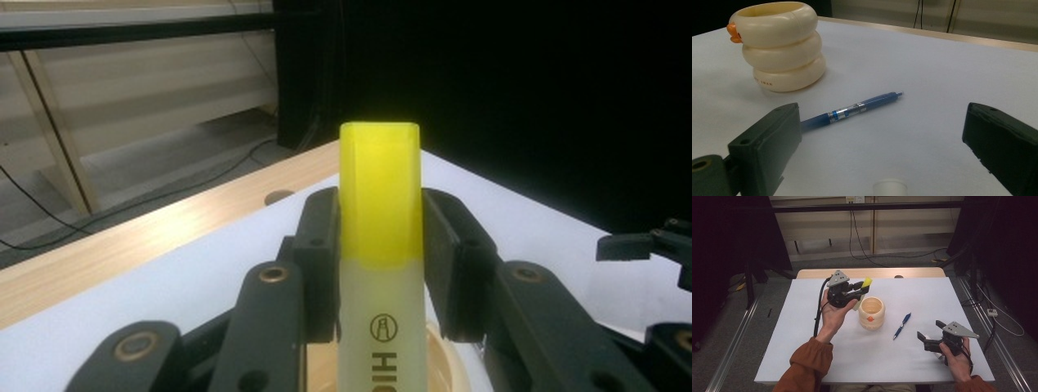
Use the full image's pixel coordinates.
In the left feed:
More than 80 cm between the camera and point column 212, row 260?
no
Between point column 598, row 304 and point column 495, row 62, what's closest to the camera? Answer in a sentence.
It looks like point column 598, row 304 is nearer.
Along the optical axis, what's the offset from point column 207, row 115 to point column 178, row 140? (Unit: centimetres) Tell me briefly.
30.7 cm behind.
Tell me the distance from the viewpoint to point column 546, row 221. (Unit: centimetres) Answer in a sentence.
Its depth is about 46.4 cm.
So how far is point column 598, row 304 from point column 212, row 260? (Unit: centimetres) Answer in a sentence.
My estimate is 39.1 cm.
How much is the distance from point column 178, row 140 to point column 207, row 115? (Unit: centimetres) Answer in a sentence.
My estimate is 41.9 cm.
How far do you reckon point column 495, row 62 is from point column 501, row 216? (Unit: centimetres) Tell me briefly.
Just about 54.3 cm.
